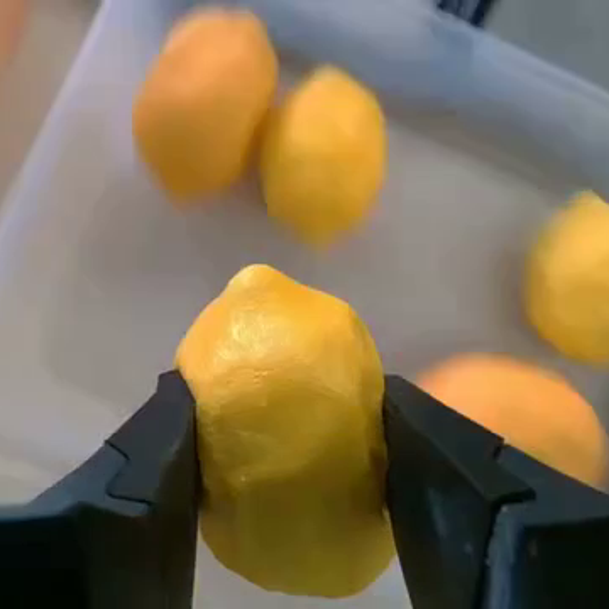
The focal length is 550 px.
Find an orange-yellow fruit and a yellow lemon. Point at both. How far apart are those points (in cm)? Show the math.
Orange-yellow fruit: at (516, 398), depth ≈ 19.8 cm
Yellow lemon: at (596, 281), depth ≈ 21.4 cm
Offset in the image plane ≈ 5.8 cm
Depth offset = 21.4 - 19.8 = 1.6 cm
Straight-line distance = √(offset in the image plane² + depth offset²) = √(5.8² + 1.6²) = 6.0 cm
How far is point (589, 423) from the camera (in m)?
0.202
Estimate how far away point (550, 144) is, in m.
0.231
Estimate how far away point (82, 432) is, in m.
0.238
